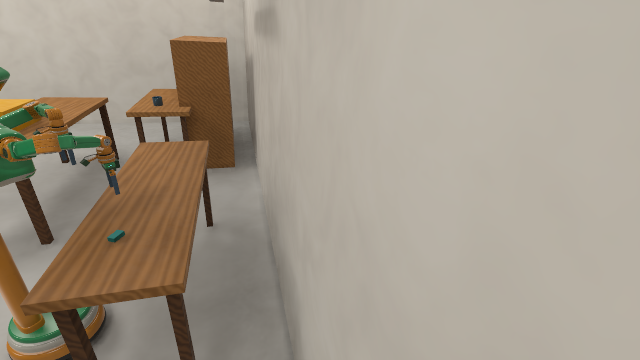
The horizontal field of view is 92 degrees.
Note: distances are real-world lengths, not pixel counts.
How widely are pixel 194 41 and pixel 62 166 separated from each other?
2228 mm

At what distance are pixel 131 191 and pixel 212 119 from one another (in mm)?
2034

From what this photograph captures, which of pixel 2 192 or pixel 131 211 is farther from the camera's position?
pixel 2 192

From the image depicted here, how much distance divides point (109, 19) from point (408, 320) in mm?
5920

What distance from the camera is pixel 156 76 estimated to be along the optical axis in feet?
16.763

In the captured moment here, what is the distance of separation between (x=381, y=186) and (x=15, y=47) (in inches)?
249.77

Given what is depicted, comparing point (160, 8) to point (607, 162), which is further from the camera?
point (160, 8)

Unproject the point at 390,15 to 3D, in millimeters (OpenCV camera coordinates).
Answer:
(100, -234, 440)

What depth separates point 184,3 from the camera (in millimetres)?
4771

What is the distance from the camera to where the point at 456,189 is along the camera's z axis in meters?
0.329

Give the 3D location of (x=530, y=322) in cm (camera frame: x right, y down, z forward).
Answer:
(17.2, 11.7, 25.3)

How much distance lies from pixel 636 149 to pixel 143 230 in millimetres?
1594

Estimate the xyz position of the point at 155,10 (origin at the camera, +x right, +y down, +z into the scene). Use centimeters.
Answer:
(-251.5, -259.2, 471.8)

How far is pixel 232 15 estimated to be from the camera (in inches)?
196.91

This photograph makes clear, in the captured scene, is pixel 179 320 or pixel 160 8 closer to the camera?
pixel 179 320

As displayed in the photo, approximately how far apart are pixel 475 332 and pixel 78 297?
4.121 feet

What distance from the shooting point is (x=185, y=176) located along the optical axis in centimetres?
191.3

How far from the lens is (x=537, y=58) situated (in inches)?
9.14

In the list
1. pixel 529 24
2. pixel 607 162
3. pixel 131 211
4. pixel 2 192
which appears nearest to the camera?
pixel 607 162

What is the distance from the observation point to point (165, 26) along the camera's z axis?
4839mm

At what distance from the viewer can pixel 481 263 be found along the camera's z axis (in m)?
0.301

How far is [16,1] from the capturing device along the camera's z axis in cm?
428.1

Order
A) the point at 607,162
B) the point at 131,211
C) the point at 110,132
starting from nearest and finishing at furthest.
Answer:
the point at 607,162 < the point at 131,211 < the point at 110,132
